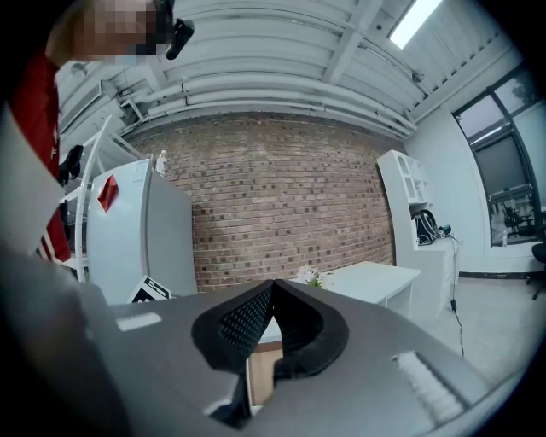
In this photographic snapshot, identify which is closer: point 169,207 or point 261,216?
point 169,207

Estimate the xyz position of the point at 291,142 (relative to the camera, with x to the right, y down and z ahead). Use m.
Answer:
(0.170, -0.772, 1.222)

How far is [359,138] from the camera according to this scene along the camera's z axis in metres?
1.403

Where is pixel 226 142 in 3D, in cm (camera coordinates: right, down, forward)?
(-47.8, -73.6, 112.6)

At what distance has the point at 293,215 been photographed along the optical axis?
3.619ft

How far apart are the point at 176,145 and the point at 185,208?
0.827 m

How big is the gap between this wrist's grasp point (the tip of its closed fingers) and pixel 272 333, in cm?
53.1

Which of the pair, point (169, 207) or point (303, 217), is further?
point (303, 217)

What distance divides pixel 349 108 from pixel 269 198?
1.489 m

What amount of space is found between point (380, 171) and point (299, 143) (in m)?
1.075

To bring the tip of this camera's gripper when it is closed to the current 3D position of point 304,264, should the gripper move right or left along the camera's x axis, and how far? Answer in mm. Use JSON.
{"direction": "right", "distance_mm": 265}

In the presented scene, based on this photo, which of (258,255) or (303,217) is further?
(303,217)

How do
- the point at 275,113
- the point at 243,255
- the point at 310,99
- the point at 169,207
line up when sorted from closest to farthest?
the point at 169,207, the point at 243,255, the point at 310,99, the point at 275,113

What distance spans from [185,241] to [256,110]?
1540mm

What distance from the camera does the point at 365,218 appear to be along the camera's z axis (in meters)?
1.210

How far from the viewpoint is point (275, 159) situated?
1.165m

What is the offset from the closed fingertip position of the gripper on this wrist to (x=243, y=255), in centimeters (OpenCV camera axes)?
(-24.4, 26.1, 88.7)

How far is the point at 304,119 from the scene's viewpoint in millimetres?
1313

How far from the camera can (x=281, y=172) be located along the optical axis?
1149mm

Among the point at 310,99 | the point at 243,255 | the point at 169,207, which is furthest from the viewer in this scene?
the point at 310,99

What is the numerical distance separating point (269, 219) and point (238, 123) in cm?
109.2

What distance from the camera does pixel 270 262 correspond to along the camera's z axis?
3.326ft

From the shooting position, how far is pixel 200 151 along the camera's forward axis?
3.527ft

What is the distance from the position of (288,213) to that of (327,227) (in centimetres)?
38.2

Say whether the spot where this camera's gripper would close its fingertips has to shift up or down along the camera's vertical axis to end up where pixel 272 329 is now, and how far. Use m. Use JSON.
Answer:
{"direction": "down", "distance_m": 0.424}

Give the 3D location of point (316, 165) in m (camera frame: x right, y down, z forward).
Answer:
(0.416, -0.519, 1.218)

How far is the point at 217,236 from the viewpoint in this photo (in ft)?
3.238
